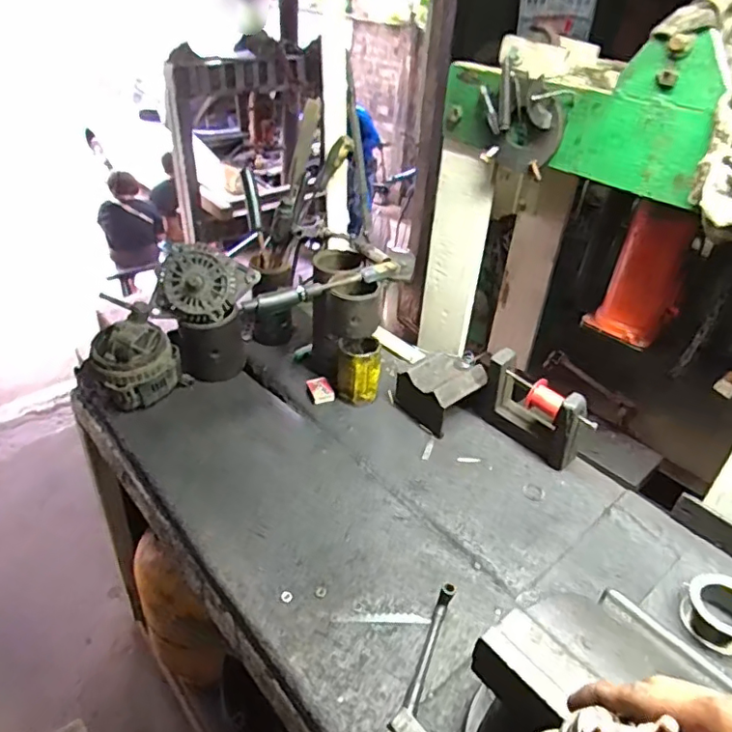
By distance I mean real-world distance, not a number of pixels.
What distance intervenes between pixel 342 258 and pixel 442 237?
0.27 m

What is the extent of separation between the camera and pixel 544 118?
87.7 cm

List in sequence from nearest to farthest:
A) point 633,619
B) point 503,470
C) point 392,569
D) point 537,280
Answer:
point 633,619, point 392,569, point 503,470, point 537,280

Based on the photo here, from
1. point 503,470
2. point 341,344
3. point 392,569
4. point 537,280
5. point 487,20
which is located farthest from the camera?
point 487,20

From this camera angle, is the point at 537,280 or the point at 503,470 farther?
the point at 537,280

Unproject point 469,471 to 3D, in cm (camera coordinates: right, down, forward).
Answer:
(16.8, 17.2, 91.4)

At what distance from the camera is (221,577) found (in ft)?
2.46

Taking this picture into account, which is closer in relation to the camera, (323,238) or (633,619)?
(633,619)

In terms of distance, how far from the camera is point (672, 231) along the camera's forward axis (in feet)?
3.07

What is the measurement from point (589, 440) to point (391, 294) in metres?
1.68

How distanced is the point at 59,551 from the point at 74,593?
0.517ft

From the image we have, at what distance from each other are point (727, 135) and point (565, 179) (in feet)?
1.80

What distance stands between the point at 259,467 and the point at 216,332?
0.28 m

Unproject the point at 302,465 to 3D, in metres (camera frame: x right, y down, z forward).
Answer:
(-0.103, 0.163, 0.913)

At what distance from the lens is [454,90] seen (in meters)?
1.01

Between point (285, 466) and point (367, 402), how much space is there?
0.704 ft

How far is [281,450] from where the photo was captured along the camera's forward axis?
0.94 meters

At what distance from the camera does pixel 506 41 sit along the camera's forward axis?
101.5 cm

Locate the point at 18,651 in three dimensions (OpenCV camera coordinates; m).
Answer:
(-0.865, 0.711, 1.386)

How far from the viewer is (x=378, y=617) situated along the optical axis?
711mm

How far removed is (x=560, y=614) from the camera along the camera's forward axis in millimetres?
444

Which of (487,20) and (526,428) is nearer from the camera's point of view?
(526,428)

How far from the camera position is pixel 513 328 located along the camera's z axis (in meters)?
1.52
